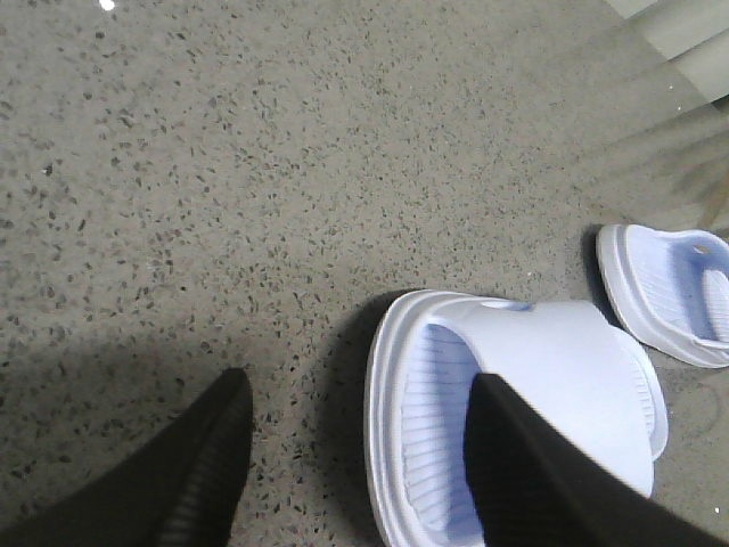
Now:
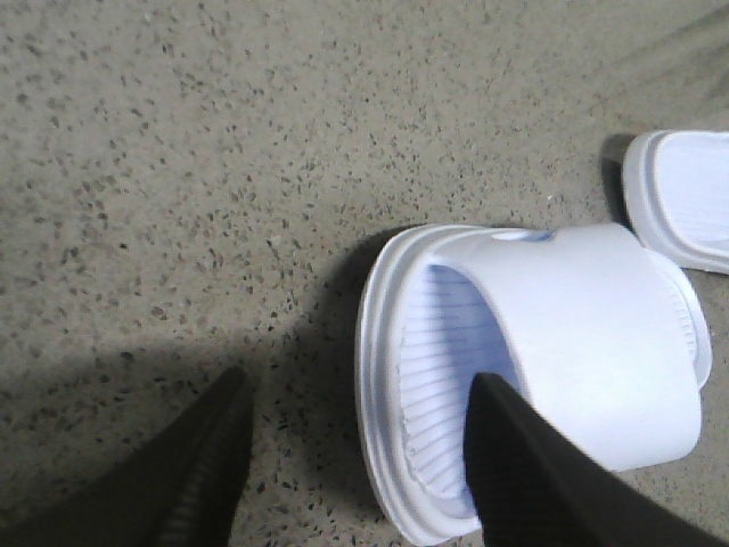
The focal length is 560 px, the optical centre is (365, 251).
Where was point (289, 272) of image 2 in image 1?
[310, 322]
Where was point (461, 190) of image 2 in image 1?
[455, 262]
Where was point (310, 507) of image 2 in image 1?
[315, 530]
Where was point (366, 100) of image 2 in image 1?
[379, 178]
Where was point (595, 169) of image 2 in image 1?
[569, 251]
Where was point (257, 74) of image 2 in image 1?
[295, 153]
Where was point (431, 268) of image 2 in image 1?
[430, 327]
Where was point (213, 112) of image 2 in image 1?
[259, 182]
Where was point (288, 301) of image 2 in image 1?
[308, 346]
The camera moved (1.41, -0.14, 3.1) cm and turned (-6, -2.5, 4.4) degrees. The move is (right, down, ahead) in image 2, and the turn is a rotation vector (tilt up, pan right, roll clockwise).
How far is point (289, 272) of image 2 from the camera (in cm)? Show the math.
In image 1: (310, 322)
Lens distortion: small
Without the rotation = (310, 322) rotated by (6, 2.5, -4.4) degrees = (338, 266)
Disparity in x = 338 − 289 = 49 px
Pixels from centre = 338 − 365 = -27 px
Depth = (focal length × move right − pixels from centre × move ahead) ÷ disparity = (560 × 1.41 − (-27) × 3.1) ÷ 49 = (789.6 − (-83.7)) ÷ 49 = 873.3 ÷ 49 = 17.8 cm
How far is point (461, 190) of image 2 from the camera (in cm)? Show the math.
In image 1: (455, 262)
Lens distortion: small
Without the rotation = (455, 262) rotated by (6, 2.5, -4.4) degrees = (479, 195)
Disparity in x = 479 − 461 = 18 px
Pixels from centre = 479 − 365 = 114 px
Depth = (focal length × move right − pixels from centre × move ahead) ÷ disparity = (560 × 1.41 − 114 × 3.1) ÷ 18 = (789.6 − 353.4) ÷ 18 = 436.2 ÷ 18 = 24.2 cm
